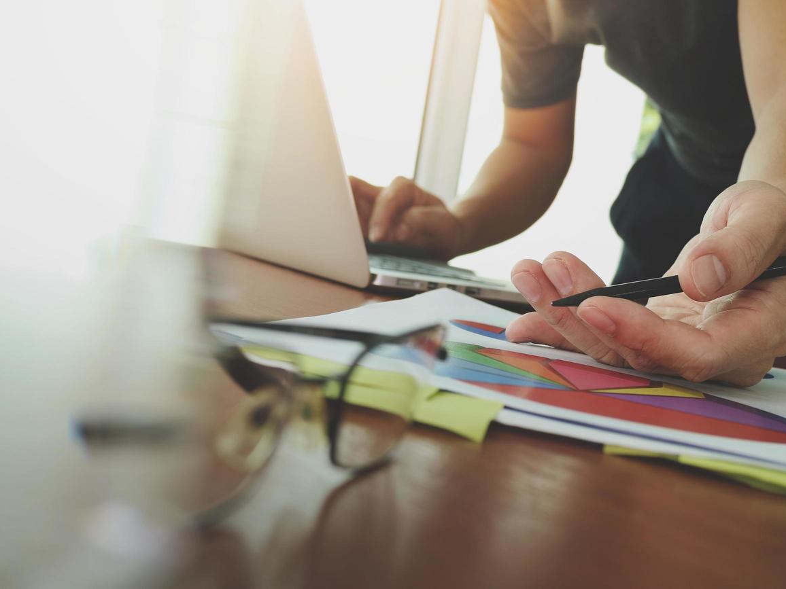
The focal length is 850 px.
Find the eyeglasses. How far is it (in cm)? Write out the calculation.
Location: (288, 399)
Edges: (87, 438), (441, 348)
Apparent span = √((441 - 87)² + (438 - 348)²) = 365 px
Actual span ≈ 11.5 cm
Depth = focal length × actual span / apparent span = 850 × 11.5 / 365 = 26.8 cm
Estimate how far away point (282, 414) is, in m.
0.253
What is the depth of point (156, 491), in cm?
21.9
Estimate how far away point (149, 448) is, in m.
0.225
